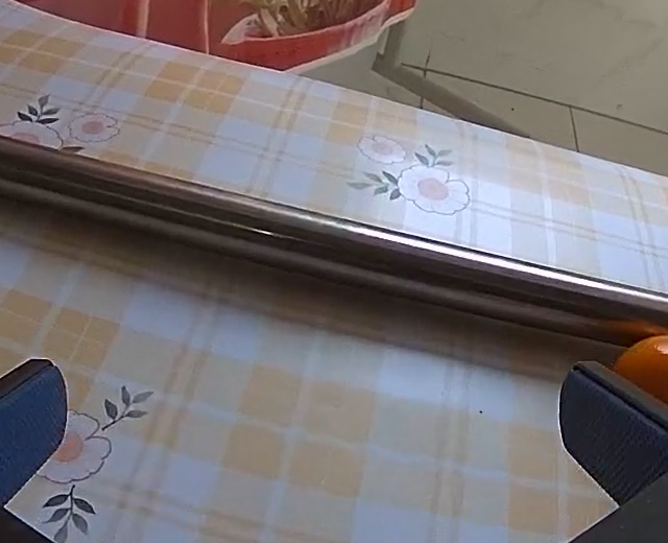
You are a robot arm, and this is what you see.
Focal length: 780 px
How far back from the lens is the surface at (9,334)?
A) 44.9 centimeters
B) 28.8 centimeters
B) 28.8 centimeters
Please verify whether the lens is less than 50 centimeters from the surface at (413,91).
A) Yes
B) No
B) No
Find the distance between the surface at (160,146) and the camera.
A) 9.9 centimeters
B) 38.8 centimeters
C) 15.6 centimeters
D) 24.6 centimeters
B) 38.8 centimeters
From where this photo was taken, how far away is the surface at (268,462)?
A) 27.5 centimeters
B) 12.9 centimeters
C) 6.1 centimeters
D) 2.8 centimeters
A) 27.5 centimeters
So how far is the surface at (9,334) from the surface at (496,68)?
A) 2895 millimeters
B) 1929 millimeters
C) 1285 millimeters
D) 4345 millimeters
C) 1285 millimeters
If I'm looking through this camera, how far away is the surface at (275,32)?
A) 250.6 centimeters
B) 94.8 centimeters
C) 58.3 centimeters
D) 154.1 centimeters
B) 94.8 centimeters
